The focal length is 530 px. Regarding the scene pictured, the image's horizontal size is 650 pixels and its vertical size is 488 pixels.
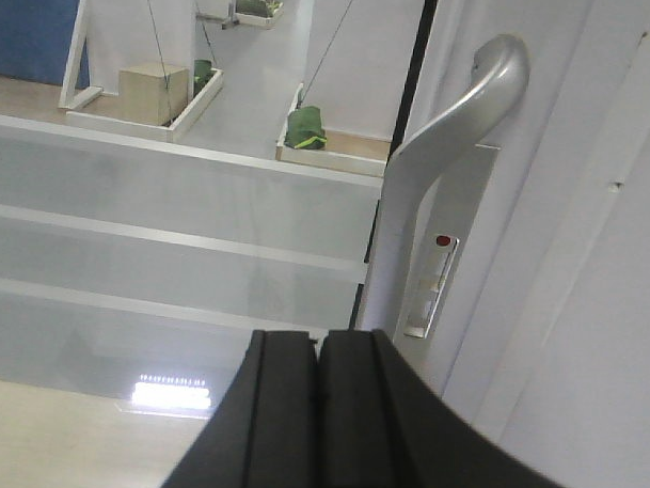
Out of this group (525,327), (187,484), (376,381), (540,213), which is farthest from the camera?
(525,327)

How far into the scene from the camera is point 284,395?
9.1 centimetres

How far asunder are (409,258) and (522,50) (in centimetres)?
12.6

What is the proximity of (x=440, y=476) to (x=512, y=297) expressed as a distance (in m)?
0.310

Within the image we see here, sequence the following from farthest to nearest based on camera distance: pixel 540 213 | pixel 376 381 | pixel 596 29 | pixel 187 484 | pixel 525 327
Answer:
pixel 525 327 > pixel 540 213 > pixel 596 29 > pixel 376 381 > pixel 187 484

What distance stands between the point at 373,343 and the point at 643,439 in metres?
0.425

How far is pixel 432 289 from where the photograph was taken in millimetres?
354

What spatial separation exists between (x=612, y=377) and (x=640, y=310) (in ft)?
0.206

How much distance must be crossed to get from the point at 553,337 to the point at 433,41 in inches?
9.04

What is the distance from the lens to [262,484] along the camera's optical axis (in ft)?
0.236

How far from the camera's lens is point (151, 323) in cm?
36.3

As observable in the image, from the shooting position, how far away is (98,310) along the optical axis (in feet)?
1.223

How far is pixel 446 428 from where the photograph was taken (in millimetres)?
82

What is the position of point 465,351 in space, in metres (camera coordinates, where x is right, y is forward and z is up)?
(0.100, 0.382, -0.077)

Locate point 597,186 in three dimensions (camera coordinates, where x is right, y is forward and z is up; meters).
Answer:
(0.164, 0.321, 0.035)

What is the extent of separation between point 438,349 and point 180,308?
7.32 inches

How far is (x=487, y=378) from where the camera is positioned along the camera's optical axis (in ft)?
1.308

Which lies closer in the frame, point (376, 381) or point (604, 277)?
point (376, 381)

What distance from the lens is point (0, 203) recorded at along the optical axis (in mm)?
354

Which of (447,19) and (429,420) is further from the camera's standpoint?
(447,19)

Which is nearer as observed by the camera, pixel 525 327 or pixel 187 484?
pixel 187 484

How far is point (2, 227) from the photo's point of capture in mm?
365

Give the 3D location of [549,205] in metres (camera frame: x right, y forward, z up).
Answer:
(0.137, 0.327, 0.024)
